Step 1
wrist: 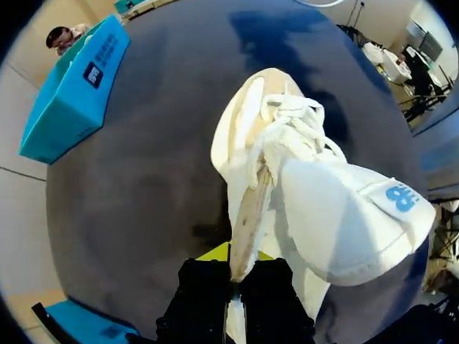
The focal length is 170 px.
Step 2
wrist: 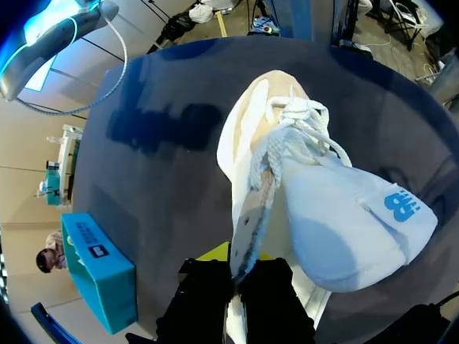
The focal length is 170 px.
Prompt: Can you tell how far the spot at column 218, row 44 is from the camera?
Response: ~32.4 centimetres

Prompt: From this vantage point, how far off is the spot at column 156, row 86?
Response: ~38.3 centimetres

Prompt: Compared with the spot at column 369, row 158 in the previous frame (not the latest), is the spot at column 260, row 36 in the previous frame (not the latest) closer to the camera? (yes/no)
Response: no

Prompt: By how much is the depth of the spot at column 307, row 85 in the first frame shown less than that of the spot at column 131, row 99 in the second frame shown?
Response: 19.4 centimetres

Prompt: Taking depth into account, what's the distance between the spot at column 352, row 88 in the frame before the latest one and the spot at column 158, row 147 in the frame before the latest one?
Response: ~35.5 centimetres

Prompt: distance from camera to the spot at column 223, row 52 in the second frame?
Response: ~31.4 centimetres

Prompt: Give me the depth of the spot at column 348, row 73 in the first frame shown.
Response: ~23.0 centimetres

